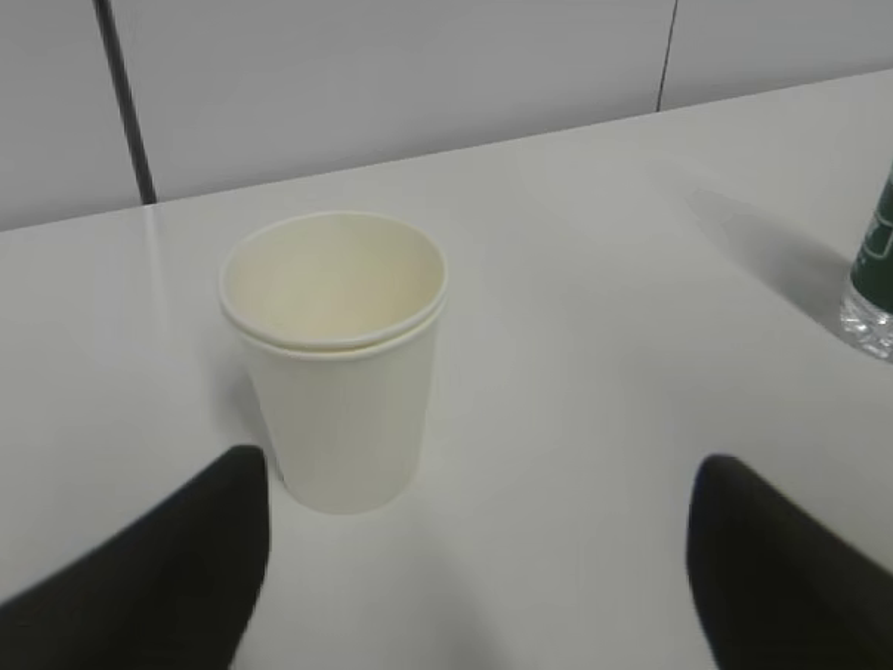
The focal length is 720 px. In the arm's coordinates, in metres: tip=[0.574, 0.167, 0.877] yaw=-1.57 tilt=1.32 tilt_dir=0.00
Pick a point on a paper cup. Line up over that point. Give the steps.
Paper cup: at (337, 357)
Where the gripper would land: below the image
Gap right in the image ≈ -0.039 m
Gap up in the image ≈ 0.069 m
Image right, in the arm's axes = (cos(yaw), sin(yaw)) = (cos(-1.57), sin(-1.57)) = (0.001, -1.000)
Image up, in the arm's axes = (-sin(yaw), cos(yaw)) = (1.000, 0.001)
Move = gap right * image right + gap up * image up = -0.039 * (0.001, -1.000) + 0.069 * (1.000, 0.001) = (0.069, 0.039) m
Target = tip + move = (0.574, 0.167) + (0.069, 0.039) = (0.643, 0.206) m
Length of the move = sqrt(0.069^2 + 0.039^2) = 0.079 m
Lined up to begin with (within 0.02 m)? 0.079 >= 0.02, so no
